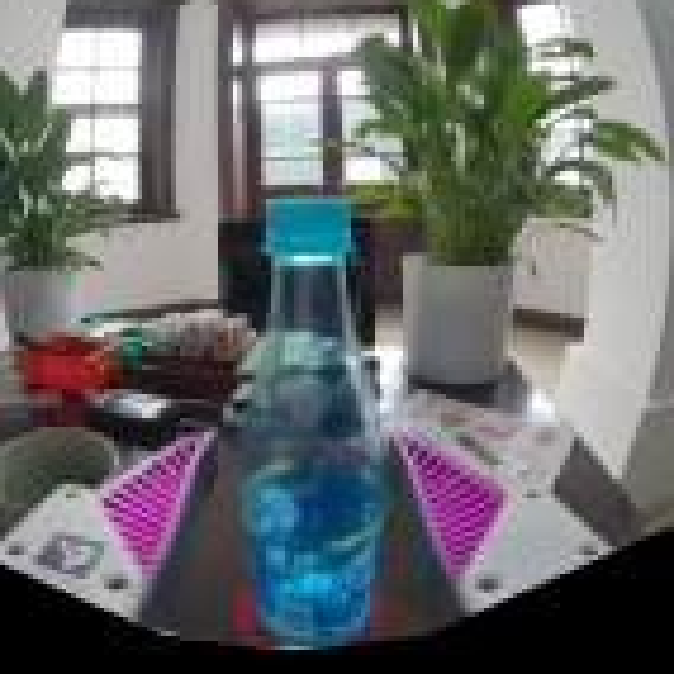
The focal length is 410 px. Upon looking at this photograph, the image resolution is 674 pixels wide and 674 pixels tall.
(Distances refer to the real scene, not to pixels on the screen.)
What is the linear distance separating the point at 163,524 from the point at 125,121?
3768 mm

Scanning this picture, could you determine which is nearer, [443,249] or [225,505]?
[225,505]

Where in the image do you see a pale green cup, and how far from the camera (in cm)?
(49, 467), 21.4 cm

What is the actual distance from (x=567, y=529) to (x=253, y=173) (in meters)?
3.817

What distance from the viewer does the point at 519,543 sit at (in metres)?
0.078

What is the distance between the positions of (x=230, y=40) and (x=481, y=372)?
11.737 ft

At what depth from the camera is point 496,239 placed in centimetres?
47.3

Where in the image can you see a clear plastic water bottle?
(310, 458)

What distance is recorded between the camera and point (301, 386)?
0.368 ft

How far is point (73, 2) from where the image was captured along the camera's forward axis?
191.4 cm

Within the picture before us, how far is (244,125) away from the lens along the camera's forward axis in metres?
3.280

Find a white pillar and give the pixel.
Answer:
(652, 125)

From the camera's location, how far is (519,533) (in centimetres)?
8.2

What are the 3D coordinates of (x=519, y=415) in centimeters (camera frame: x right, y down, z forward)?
(19.5, 8.9, 40.7)

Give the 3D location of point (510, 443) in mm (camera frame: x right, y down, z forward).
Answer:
(164, 105, 359)

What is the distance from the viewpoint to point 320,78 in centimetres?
306.4

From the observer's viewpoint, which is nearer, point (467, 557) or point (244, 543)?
point (467, 557)

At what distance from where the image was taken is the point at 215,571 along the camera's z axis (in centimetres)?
22.8

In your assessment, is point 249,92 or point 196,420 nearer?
point 196,420

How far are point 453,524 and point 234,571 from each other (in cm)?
19.5
